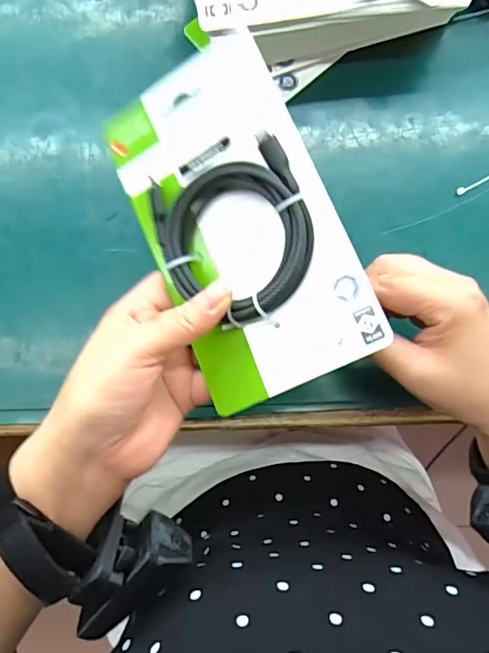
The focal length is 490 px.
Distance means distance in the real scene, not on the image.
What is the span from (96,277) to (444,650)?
308mm

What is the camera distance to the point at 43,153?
37.5 centimetres

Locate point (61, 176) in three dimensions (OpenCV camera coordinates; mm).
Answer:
(-138, -113, 372)

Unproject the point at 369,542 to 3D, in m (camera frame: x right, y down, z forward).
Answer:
(0.084, 0.145, 0.332)

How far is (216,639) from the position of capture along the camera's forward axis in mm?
228

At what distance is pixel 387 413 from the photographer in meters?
0.347

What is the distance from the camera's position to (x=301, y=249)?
0.793 feet

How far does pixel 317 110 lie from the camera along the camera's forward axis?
0.377 metres

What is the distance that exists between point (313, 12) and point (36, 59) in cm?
21.7

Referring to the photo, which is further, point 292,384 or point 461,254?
point 461,254

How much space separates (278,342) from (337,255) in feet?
0.170

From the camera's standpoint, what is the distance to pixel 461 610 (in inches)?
9.74

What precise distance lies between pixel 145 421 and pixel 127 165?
0.475 ft

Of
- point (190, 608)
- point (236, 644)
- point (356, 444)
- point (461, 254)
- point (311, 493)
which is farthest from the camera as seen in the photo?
point (356, 444)

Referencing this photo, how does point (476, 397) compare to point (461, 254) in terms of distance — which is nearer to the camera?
point (476, 397)

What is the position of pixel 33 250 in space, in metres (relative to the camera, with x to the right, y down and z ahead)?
(-0.158, -0.057, 0.369)

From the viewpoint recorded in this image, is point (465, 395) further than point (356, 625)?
Yes

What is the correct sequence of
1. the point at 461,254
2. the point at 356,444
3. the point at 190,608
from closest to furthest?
the point at 190,608, the point at 461,254, the point at 356,444

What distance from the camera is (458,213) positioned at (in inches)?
14.39

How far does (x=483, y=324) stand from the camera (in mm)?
261

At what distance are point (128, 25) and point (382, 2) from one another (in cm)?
19.5

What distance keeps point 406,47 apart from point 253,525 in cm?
38.5

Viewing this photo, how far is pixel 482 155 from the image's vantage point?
1.212 feet
